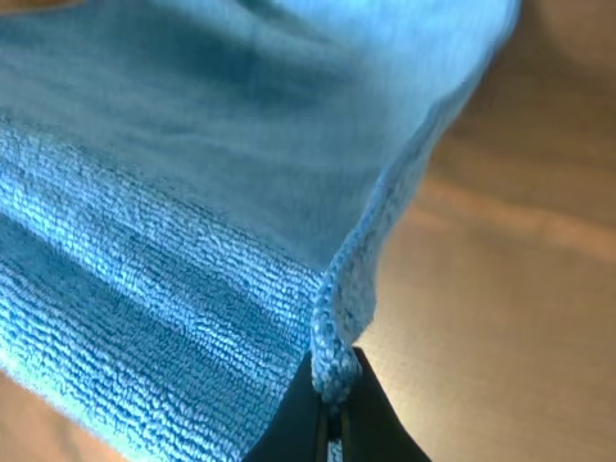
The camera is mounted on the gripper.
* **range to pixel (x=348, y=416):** 6 cm
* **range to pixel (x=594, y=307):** 20 cm
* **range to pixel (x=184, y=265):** 15 cm
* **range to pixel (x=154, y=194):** 17 cm
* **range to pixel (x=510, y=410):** 22 cm
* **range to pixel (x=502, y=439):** 22 cm
